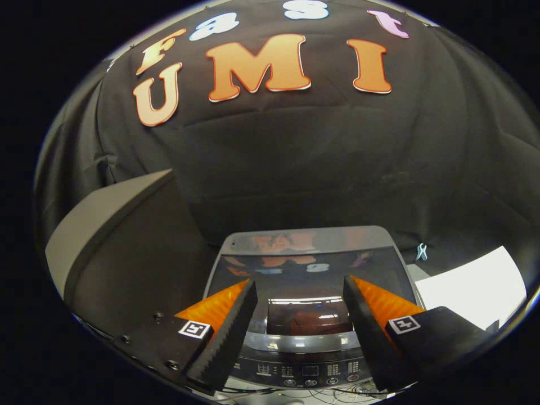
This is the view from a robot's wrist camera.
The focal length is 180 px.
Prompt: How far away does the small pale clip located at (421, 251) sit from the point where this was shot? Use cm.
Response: 87.8

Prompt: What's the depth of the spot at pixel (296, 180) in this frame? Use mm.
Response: 710

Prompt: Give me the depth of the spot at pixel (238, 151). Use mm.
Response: 668

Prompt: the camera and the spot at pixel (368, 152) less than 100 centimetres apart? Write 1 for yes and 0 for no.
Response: 1

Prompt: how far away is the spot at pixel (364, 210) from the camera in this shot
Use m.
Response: 0.755

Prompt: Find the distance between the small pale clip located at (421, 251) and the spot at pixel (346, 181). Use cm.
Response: 89.7

